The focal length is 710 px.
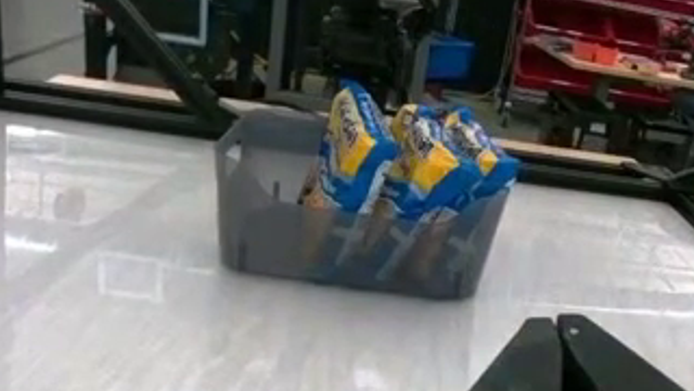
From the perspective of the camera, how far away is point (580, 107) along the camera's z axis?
9.991ft

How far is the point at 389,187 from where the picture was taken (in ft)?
1.526

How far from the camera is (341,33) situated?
0.690 metres

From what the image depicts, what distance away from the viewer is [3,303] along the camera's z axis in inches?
16.60

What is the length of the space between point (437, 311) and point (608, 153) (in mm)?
2612

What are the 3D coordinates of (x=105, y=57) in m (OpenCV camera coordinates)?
(-0.861, -0.502, 2.799)

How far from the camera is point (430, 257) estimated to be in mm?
461

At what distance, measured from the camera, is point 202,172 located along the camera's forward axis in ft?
2.135

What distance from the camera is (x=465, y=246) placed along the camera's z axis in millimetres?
459

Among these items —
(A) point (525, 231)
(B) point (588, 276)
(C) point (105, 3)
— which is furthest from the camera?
(C) point (105, 3)

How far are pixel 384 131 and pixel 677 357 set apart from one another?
247 mm

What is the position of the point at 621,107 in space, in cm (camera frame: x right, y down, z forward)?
(123.6, -40.1, 300.9)

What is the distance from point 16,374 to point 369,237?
0.203 metres

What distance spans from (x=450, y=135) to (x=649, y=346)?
0.660 ft

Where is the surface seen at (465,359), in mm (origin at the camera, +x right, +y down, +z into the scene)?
(71, 97, 408)

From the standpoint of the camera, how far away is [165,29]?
265.7 centimetres

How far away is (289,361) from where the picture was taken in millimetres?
392

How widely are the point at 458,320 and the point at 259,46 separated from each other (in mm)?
2549

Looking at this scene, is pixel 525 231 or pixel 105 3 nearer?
pixel 525 231

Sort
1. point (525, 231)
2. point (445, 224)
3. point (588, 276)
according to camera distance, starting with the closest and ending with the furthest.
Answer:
point (445, 224)
point (588, 276)
point (525, 231)

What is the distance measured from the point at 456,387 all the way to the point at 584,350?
12.24 inches

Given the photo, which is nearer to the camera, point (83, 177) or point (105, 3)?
point (83, 177)

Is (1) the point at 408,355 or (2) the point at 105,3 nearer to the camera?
(1) the point at 408,355
